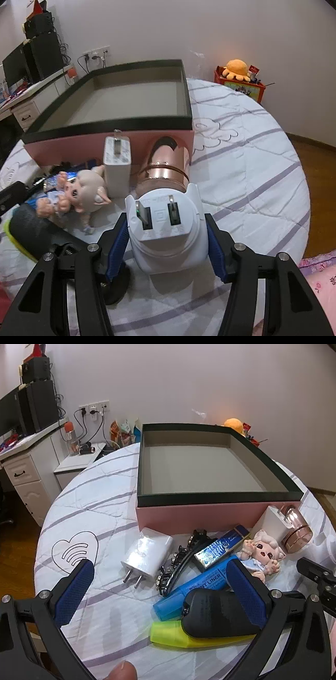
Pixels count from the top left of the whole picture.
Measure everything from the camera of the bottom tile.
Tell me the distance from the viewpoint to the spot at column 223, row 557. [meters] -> Around 0.160 m.
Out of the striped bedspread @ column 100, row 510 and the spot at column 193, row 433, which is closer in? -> the striped bedspread @ column 100, row 510
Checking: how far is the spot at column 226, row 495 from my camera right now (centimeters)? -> Around 15.9 cm.
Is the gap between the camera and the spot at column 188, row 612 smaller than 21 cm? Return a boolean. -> True
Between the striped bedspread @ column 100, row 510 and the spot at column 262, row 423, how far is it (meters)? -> 1.441 m or so.
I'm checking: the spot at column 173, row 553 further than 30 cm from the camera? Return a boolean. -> False
